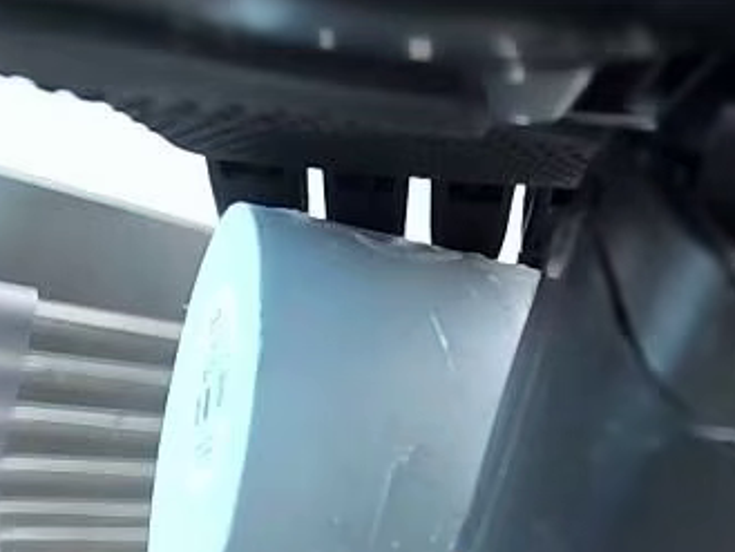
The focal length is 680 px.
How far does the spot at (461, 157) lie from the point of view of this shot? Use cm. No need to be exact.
Maybe 10 centimeters.
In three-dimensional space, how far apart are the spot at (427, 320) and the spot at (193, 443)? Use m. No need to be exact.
Best guess: 0.04 meters.
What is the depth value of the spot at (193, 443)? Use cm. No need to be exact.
It's about 11 centimeters away.
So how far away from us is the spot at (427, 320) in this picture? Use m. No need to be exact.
It's 0.10 meters away.
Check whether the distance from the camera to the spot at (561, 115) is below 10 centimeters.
Yes
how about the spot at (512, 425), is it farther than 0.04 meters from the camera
Yes
